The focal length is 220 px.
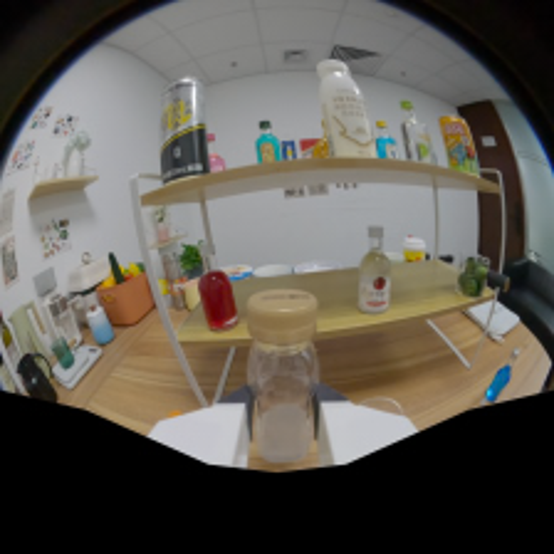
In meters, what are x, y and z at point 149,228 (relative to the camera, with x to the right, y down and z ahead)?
(-0.863, -0.337, 1.255)

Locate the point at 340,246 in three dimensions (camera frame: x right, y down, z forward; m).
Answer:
(0.614, -0.317, 2.037)

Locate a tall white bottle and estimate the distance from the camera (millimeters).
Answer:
[342,110], 160 millimeters

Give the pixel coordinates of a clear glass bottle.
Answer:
(283, 387)

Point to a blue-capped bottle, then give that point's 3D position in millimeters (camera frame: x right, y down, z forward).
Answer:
(265, 144), at (-16, -193, 268)

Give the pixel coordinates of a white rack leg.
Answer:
(176, 335)

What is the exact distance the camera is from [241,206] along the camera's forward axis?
1.94 m

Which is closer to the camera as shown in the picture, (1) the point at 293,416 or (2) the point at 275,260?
(1) the point at 293,416

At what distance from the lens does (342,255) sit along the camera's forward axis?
6.787 ft

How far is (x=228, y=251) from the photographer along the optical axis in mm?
2094

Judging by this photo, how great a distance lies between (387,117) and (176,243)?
2.42 meters

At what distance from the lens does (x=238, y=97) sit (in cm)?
155.9

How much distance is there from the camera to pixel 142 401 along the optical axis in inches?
11.88

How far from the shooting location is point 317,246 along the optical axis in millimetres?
2048

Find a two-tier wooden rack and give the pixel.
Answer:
(409, 174)

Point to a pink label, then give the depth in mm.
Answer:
(374, 280), 217 mm

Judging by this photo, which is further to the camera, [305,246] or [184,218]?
[305,246]

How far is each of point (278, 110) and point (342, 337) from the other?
2.11 meters

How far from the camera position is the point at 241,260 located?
6.973 ft

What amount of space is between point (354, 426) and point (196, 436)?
6.1 cm

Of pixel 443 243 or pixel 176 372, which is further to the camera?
pixel 443 243

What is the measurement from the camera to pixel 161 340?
51.9 cm

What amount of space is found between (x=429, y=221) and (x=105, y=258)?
2.72 meters
